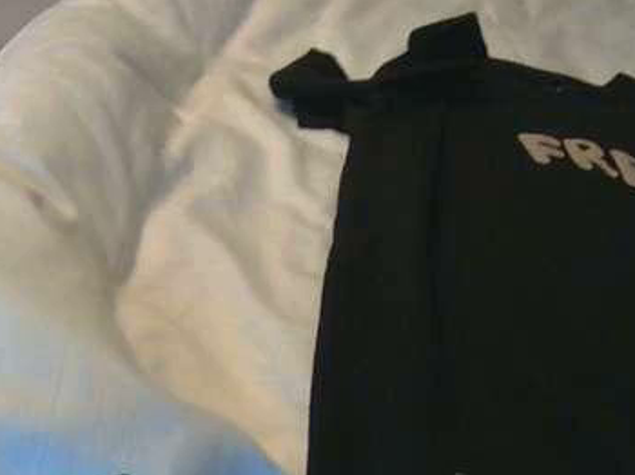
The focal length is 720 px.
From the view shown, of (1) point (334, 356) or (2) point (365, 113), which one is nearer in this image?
(1) point (334, 356)

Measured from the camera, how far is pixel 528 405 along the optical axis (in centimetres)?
34.3

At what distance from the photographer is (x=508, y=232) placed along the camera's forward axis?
0.471 m

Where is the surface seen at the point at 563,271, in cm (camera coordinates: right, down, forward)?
(14.8, 2.1, 44.7)

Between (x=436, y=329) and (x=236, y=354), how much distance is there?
10.4 cm

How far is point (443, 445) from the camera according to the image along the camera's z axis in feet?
1.014

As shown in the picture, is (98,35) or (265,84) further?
(265,84)

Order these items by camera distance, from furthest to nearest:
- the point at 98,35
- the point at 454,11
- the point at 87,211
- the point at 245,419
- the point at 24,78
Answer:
the point at 454,11 > the point at 98,35 > the point at 24,78 > the point at 87,211 > the point at 245,419

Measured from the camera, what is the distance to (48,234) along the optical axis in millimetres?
324

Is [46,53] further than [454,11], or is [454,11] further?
[454,11]

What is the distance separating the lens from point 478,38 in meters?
0.662

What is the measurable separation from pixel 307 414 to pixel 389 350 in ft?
0.181

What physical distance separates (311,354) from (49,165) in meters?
0.170

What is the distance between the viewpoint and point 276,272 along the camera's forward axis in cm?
40.2

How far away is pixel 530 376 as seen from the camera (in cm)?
36.0

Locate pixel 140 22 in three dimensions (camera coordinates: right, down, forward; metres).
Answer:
(-0.155, -0.186, 0.638)

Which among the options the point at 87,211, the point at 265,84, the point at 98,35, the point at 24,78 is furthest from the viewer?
the point at 265,84

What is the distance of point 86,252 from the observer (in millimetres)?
347

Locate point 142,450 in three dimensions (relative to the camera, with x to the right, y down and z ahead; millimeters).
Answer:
(-64, 77, 249)

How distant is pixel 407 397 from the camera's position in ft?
1.066

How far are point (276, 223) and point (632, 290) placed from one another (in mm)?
217

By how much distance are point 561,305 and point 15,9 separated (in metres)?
1.110

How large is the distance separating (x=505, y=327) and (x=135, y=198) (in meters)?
0.221
